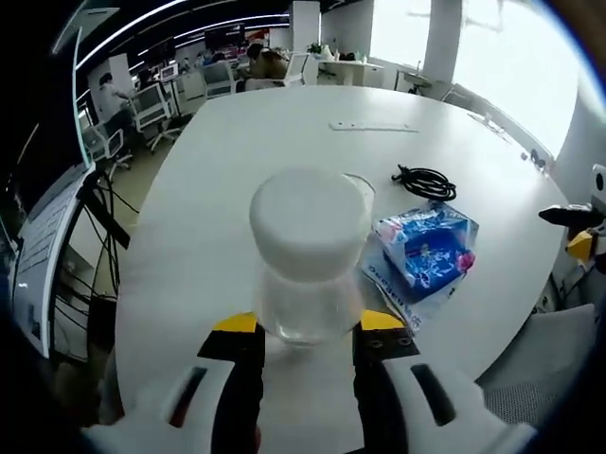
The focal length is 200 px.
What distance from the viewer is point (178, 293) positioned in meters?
0.20

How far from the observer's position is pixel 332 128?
468 millimetres

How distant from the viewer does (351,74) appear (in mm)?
2795

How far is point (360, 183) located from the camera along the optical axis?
23.4 cm

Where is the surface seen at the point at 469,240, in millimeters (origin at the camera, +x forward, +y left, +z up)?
(214, -224, -21)

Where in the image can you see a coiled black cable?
(425,182)

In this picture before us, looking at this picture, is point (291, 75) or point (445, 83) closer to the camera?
point (445, 83)

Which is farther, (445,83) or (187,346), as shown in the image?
(445,83)

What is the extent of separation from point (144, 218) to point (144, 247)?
7.3 centimetres

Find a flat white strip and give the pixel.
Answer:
(372, 127)

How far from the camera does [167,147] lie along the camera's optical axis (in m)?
2.07

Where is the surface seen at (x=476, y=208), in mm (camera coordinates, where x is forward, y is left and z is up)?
(301, -342, 35)

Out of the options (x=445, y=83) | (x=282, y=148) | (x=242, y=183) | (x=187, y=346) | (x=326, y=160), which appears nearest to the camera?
(x=187, y=346)

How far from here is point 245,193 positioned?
1.009 ft

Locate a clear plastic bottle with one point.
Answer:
(308, 256)

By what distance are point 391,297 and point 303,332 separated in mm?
142

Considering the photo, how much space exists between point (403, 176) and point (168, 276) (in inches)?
15.85

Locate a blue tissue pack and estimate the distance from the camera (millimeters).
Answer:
[425,247], 212 millimeters

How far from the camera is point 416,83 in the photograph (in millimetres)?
2057

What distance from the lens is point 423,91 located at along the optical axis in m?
2.05

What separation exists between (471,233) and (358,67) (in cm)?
363.4
